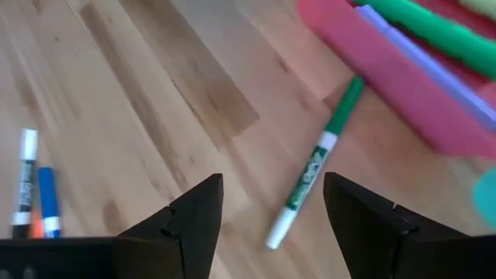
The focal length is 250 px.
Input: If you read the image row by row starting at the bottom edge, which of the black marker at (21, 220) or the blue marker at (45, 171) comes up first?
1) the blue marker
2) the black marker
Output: 2
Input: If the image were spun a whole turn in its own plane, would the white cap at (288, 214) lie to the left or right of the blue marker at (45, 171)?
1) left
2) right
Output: 2
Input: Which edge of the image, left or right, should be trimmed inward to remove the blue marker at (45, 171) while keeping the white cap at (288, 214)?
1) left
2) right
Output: 1
